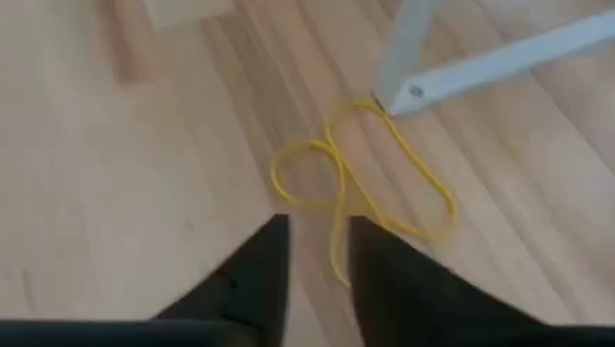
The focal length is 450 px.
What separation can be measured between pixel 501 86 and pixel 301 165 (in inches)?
4.15

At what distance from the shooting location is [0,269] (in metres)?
0.154

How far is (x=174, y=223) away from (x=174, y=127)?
42mm

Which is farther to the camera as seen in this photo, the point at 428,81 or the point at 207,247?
the point at 428,81

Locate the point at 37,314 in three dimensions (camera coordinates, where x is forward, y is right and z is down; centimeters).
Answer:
(15.0, -9.3, 4.9)

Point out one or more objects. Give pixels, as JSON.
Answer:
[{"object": "yellow rubber band", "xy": [359, 178]}]

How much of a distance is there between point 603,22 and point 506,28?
0.053 m

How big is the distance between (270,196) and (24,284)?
94 millimetres

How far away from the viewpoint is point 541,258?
0.180 metres

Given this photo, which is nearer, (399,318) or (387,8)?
(399,318)

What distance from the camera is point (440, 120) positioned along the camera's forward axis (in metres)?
0.201

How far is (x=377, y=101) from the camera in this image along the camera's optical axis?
0.662 ft

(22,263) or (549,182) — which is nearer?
(22,263)

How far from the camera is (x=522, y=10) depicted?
0.774 feet

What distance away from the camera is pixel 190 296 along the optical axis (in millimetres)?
66

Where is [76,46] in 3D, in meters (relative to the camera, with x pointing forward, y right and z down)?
(0.197, -0.107, -0.059)

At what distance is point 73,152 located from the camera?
0.176 metres

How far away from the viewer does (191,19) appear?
21.0 cm
